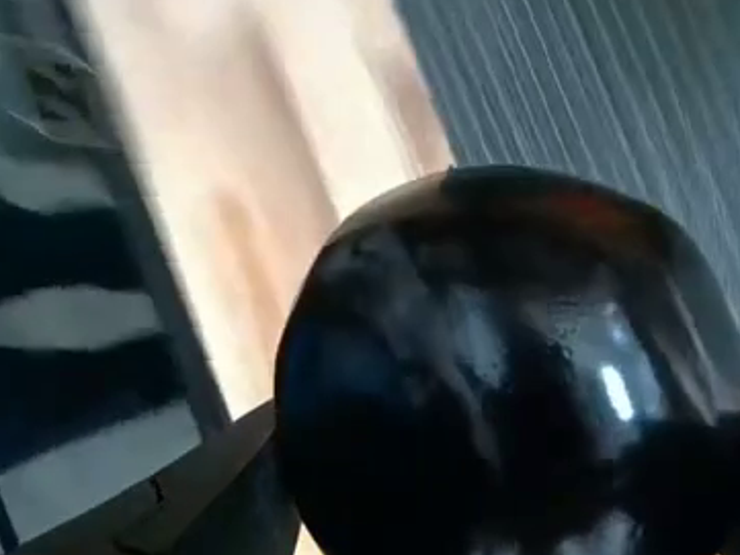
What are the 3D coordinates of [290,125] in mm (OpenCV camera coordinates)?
(-35, -68, 304)

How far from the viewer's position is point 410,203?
0.302ft

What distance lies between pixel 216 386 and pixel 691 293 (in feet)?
0.92

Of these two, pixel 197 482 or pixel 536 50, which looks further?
pixel 536 50

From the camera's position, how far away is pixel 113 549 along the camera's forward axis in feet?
0.20

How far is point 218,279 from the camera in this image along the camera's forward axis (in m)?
0.33

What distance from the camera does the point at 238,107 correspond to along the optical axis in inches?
12.39

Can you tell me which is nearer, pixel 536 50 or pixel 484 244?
pixel 484 244

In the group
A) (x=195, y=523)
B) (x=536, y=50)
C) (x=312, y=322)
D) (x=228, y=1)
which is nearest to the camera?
(x=195, y=523)

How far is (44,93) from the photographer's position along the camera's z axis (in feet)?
1.10

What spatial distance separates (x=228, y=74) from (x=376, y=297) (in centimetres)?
25.7

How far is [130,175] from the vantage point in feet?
1.13

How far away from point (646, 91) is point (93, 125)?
0.25m

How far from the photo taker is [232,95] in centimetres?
31.6

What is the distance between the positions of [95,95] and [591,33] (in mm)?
241

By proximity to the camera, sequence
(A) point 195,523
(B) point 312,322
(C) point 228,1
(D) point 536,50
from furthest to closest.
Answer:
1. (C) point 228,1
2. (D) point 536,50
3. (B) point 312,322
4. (A) point 195,523

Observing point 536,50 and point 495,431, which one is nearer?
point 495,431

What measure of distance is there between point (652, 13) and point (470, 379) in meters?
0.20

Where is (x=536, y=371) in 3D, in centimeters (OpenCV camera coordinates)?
(2.1, 1.2, 8.1)

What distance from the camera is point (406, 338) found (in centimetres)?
8.5

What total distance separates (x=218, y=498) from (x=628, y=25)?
22.6 cm

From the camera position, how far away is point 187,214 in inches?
13.06

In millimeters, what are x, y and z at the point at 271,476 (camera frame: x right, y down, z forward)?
(-13, 27, 91)
